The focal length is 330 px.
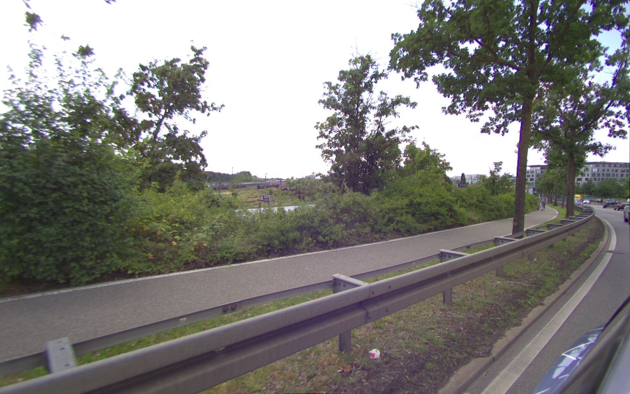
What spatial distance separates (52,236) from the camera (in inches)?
167

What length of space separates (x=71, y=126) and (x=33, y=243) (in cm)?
168

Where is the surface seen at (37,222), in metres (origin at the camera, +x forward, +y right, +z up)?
(4.20, -3.53, -0.37)

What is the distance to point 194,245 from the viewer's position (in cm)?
595

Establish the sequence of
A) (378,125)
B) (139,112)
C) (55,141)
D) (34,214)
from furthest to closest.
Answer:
(378,125), (139,112), (55,141), (34,214)

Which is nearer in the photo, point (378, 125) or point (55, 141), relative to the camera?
point (55, 141)

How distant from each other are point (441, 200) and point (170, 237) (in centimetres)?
999

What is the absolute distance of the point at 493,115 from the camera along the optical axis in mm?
17611

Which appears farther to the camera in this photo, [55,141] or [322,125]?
[322,125]

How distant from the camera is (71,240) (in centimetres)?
440

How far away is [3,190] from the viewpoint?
3.99 meters

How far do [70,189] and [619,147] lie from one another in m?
20.5

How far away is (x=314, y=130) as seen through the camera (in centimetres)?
1370

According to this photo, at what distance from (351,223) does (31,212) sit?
22.3 ft

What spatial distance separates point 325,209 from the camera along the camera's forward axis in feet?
27.0

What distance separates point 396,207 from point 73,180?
8.29 m

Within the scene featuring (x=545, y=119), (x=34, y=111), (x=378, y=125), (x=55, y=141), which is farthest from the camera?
(x=545, y=119)

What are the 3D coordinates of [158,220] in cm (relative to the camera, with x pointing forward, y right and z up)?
(648, -303, -53)

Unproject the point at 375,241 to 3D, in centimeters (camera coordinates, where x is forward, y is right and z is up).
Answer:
(894, 178, -126)

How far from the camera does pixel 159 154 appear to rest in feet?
32.7

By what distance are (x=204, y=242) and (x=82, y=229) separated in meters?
1.79

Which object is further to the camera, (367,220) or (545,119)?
(545,119)

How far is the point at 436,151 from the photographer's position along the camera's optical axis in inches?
684
